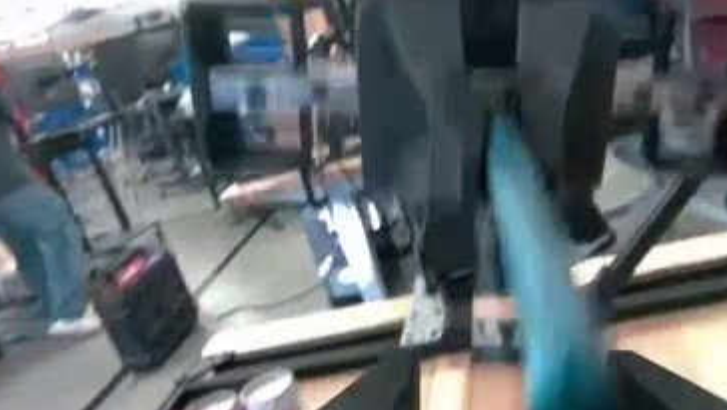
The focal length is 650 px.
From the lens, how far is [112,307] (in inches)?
127.30

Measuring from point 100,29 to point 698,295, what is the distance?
4.832 meters

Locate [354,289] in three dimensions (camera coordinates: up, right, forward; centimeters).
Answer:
(-36.3, -3.2, 280.1)

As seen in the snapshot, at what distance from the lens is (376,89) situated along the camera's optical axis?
7.57 inches

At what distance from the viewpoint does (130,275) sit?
3367mm

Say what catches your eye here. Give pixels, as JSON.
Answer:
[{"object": "strip", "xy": [542, 383]}]

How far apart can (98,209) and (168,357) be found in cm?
212.3

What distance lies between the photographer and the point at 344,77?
0.725 ft

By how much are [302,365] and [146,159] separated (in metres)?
4.585

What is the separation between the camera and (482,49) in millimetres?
215

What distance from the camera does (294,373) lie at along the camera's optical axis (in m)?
0.809

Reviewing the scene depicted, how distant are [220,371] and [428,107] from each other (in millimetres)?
763

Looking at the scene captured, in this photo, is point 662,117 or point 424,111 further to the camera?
point 662,117

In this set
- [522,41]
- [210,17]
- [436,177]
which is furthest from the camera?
[210,17]

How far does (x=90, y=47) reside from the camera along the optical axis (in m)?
4.827

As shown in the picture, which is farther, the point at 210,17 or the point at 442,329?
the point at 442,329

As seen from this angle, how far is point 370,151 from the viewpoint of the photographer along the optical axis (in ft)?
0.657

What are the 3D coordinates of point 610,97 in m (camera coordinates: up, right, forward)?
(0.032, 0.073, 0.187)
